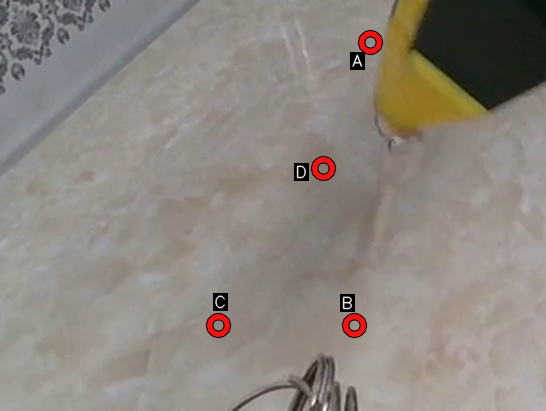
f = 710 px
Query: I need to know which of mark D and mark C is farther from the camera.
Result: mark D
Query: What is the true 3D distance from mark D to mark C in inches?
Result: approx. 5.9 in
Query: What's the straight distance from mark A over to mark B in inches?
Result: approx. 12.2 in
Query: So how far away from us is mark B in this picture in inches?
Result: approx. 16.1 in
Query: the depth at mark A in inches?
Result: approx. 24.9 in
